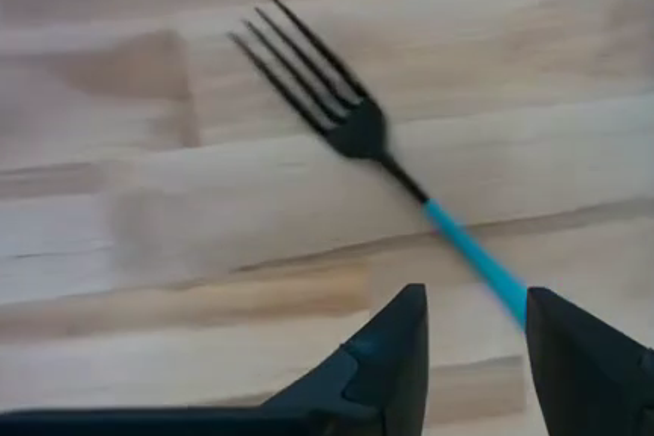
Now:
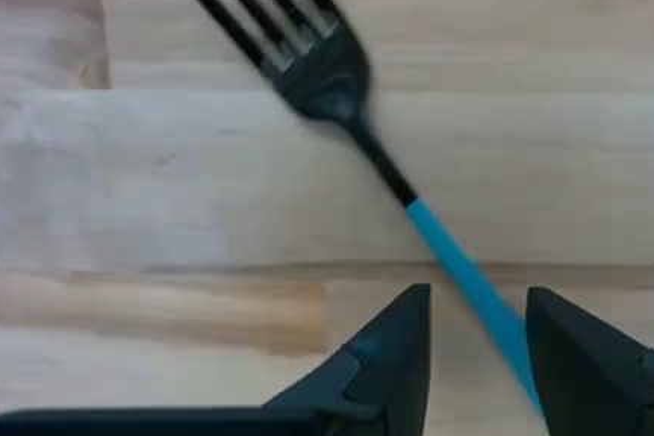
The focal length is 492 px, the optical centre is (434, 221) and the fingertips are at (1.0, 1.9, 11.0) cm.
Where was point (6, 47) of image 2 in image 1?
[118, 127]
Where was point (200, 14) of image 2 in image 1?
[268, 90]
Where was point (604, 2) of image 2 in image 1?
[518, 54]
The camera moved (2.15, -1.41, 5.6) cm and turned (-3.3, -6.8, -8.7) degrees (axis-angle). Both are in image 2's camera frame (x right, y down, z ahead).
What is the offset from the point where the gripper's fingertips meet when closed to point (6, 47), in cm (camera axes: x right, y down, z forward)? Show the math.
Same point in image 1: (118, 127)
Lens distortion: small
With the camera's turn undone = (118, 127) rotated by (3.3, 6.8, 8.7) degrees = (209, 64)
Parallax in x = 209 - 6 = 203 px
Pixels from centre = 209 - 434 = -225 px
Depth = (focal length * move right - pixels from centre * move ahead) / parallax = (492 * 2.15 - (-225) * 5.6) / 203 = (1057.8 - (-1260)) / 203 = 2317.8 / 203 = 11.4 cm
Right of the camera = (x - centre x) * depth / focal length = (6 - 434) * 11.4 / 492 = -9.9 cm
Down from the camera = (y - centre y) * depth / focal length = (47 - 221) * 11.4 / 492 = -4.0 cm
Offset = (right, down, depth) - fingertips = (-9.9, -4.0, 11.4) - (1.0, 1.9, 11.0) = (-10.9, -5.9, 0.4) cm
Between the fingers? no
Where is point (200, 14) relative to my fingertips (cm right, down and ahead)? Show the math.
Same point in image 1: (268, 90)
Lens distortion: small
With the camera's turn undone = (268, 90) rotated by (3.3, 6.8, 8.7) degrees = (352, 45)
Parallax in x = 352 - 200 = 152 px
Pixels from centre = 352 - 434 = -82 px
Depth = (focal length * move right - pixels from centre * move ahead) / parallax = (492 * 2.15 - (-82) * 5.6) / 152 = (1057.8 - (-459.2)) / 152 = 1517 / 152 = 10.0 cm
Right of the camera = (x - centre x) * depth / focal length = (200 - 434) * 10.0 / 492 = -4.8 cm
Down from the camera = (y - centre y) * depth / focal length = (14 - 221) * 10.0 / 492 = -4.2 cm
Offset = (right, down, depth) - fingertips = (-4.8, -4.2, 10.0) - (1.0, 1.9, 11.0) = (-5.8, -6.1, -1.0) cm
Between the fingers? no
